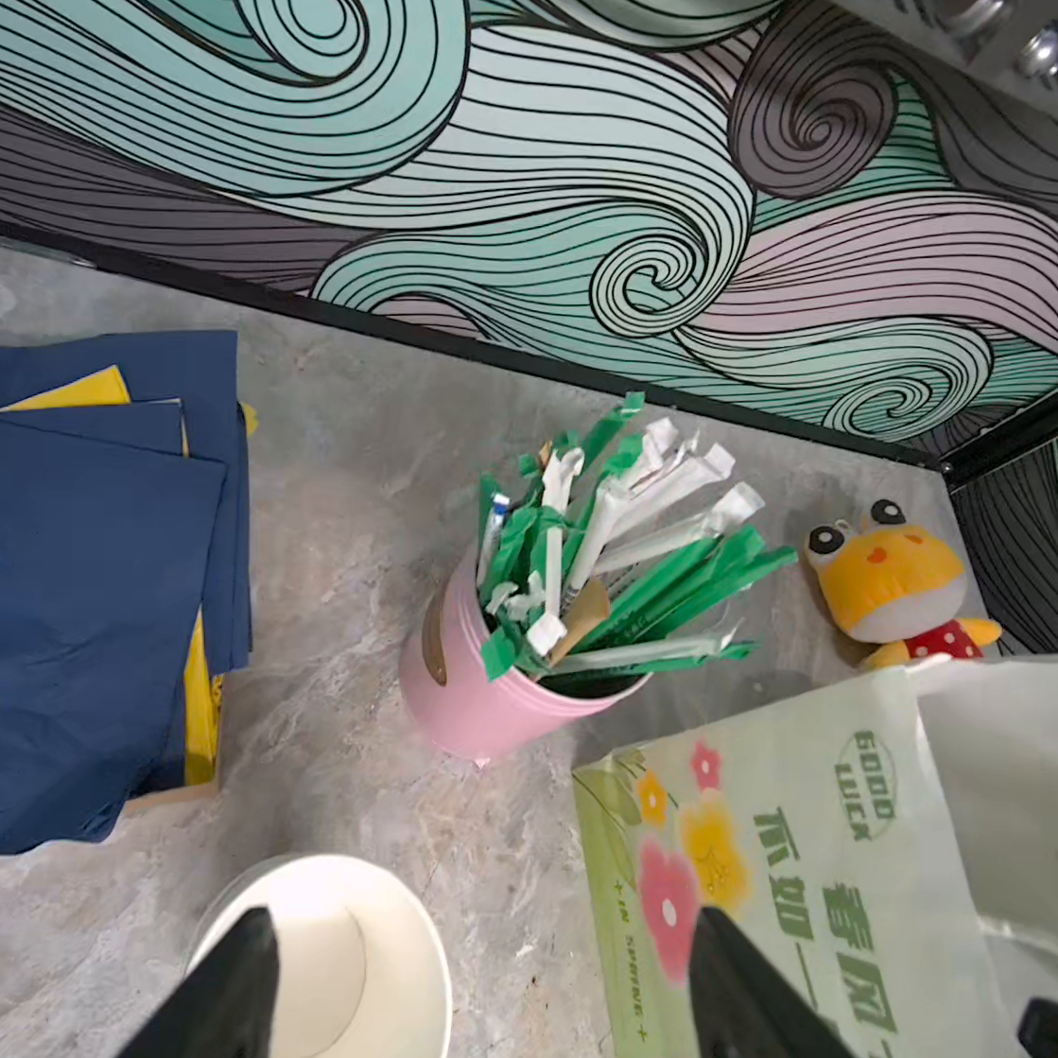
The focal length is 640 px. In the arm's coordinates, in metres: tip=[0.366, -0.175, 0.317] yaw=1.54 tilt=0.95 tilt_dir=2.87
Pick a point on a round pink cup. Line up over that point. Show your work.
Round pink cup: pixel (474, 714)
Spot straight below the gripper: (319, 908)
Error right in the image ≈ 0.071 m
Error up in the image ≈ 0.086 m
Image right, in the arm's axes = (cos(yaw), sin(yaw)) = (cos(1.54), sin(1.54)) = (0.031, 1.000)
Image up, in the arm's axes = (-sin(yaw), cos(yaw)) = (-1.000, 0.031)
Move = error right × image right + error up × image up = 0.071 × (0.031, 1.000) + 0.086 × (-1.000, 0.031) = (-0.084, 0.074) m
Target = tip + move = (0.366, -0.175) + (-0.084, 0.074) = (0.282, -0.101) m
Length of the move = √((-0.084)² + 0.074²) = 0.112 m
Lined up before the move (within 0.02 m)? 0.112 ≥ 0.02, so no
